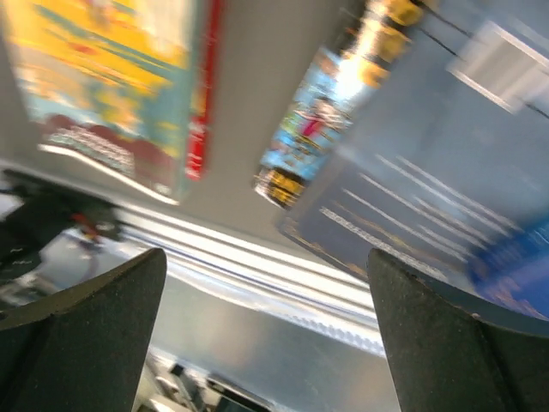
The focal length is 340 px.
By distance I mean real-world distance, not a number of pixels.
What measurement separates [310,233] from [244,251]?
134 mm

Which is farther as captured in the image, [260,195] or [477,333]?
[260,195]

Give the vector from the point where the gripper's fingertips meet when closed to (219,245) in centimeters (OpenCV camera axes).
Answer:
(-5.9, 2.1, 23.3)

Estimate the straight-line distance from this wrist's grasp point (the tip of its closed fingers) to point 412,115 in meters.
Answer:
0.10

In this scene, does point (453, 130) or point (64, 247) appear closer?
point (453, 130)

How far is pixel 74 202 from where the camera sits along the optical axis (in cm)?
43.7

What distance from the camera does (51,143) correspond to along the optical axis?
0.30m

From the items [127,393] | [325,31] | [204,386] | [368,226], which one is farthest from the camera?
[204,386]

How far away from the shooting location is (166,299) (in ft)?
1.79

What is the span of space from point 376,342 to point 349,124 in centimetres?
27.9

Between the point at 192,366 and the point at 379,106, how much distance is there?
0.72 m

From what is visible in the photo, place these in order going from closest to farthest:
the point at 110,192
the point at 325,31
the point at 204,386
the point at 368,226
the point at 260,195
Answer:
the point at 325,31 < the point at 368,226 < the point at 260,195 < the point at 110,192 < the point at 204,386

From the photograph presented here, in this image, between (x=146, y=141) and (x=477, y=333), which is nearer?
(x=477, y=333)

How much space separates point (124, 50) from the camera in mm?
203

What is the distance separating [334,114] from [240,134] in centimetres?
8.9

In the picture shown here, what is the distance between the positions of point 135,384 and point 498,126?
18.8 centimetres

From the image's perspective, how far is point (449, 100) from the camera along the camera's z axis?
157mm

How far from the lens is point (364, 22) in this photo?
0.17 metres

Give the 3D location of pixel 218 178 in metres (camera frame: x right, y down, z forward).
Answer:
(-0.052, -0.029, 0.312)

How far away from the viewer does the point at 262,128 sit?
0.26m

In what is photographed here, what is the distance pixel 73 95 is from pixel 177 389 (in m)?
0.80

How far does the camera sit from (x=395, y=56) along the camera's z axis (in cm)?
17.1

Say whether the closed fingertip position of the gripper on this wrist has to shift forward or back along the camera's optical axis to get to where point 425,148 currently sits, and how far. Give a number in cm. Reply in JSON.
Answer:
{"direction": "forward", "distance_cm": 2.8}

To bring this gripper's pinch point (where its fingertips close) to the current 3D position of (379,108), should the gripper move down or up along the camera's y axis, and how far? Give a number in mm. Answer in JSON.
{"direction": "up", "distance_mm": 72}

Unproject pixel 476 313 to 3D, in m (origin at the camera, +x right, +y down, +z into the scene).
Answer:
(0.048, 0.025, 0.079)

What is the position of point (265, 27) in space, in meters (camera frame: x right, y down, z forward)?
(-0.005, -0.112, 0.205)

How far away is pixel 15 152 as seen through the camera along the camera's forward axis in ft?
1.43
